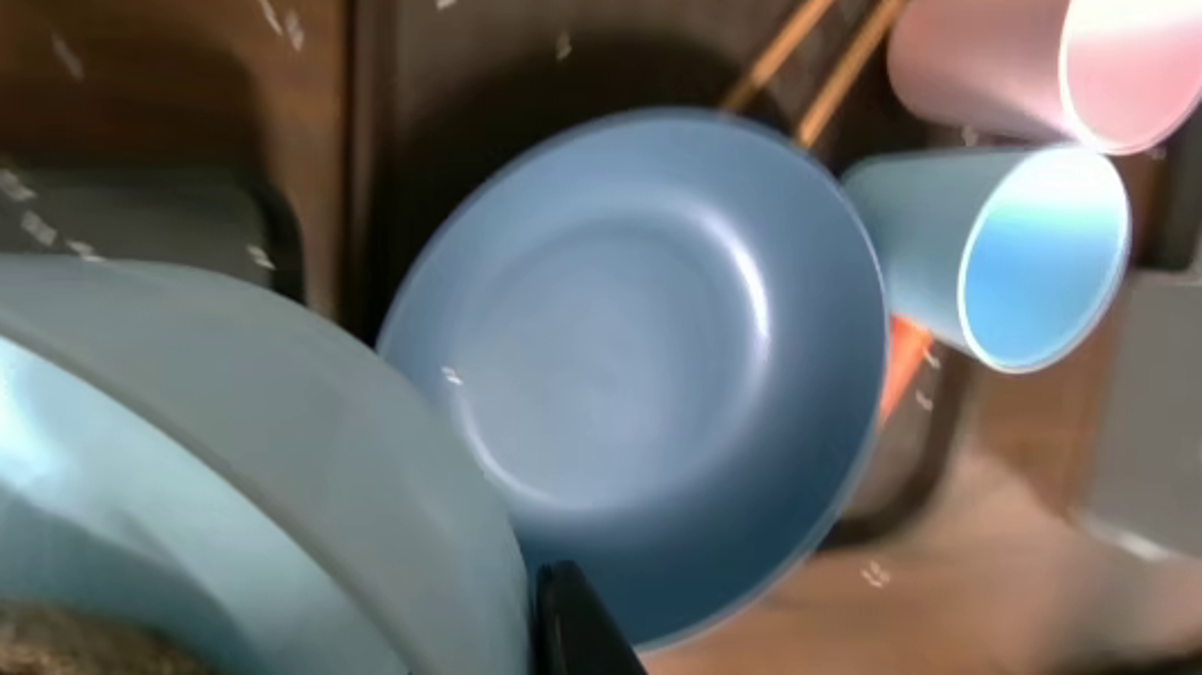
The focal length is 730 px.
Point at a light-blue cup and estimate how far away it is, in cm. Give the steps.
Location: (1038, 221)
Edges: (985, 149), (991, 365)
Size in pixels = √((991 - 985)² + (365 - 149)²) = 216 px
True size ≈ 7.6 cm
Depth = focal length · true size / size in pixels = 730 · 7.6 / 216 = 25.7 cm
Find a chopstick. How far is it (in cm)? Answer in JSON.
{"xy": [867, 43], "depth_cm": 29.1}
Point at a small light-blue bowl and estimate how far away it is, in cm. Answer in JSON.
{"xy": [638, 331], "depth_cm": 29.5}
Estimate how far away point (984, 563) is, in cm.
42.3
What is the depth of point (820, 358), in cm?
31.4
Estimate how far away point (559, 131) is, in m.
0.265
